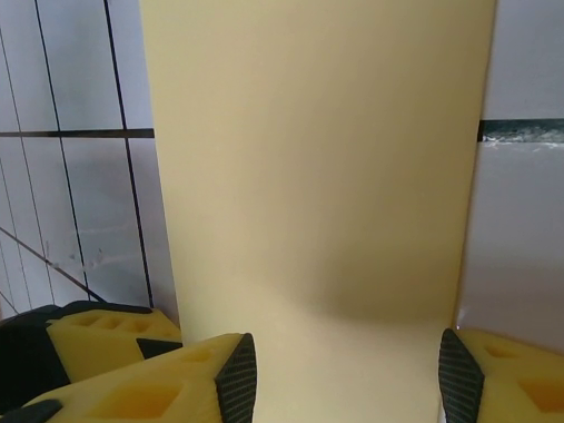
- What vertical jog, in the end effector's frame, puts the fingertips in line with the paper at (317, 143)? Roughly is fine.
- 0.04 metres up
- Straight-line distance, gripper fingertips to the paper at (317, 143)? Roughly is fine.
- 0.05 metres
